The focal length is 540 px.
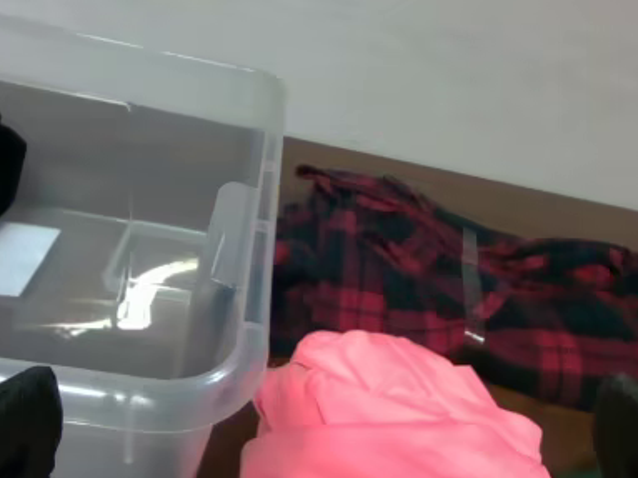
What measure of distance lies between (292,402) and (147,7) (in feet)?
1.482

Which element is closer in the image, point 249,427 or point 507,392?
point 249,427

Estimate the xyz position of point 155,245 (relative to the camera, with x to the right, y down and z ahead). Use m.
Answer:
(-0.117, 0.005, 0.388)

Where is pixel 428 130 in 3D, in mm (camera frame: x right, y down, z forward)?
(127, -125, 619)

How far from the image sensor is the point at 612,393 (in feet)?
0.293

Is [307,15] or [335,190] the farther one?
[307,15]

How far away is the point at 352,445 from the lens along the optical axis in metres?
0.247

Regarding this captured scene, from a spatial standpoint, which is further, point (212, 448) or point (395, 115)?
point (395, 115)

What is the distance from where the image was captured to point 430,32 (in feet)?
1.848

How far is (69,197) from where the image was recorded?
1.264 ft

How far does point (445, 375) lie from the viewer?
0.306 m

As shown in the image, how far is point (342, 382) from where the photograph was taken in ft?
0.905

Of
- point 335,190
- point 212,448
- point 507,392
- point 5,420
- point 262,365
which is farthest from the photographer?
point 335,190

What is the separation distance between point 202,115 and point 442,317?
0.203 metres

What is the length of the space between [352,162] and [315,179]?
149 millimetres

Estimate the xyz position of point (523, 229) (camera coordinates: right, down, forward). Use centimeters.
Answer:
(21.4, -1.1, 56.0)

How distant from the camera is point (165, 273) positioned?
1.203 ft

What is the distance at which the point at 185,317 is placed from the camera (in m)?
0.339

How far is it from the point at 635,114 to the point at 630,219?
126mm

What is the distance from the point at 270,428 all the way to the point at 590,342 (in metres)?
0.225

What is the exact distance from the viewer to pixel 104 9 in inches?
21.32

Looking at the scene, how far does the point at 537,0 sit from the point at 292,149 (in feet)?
0.989

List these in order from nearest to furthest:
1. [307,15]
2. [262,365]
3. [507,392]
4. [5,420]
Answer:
[5,420] < [262,365] < [507,392] < [307,15]
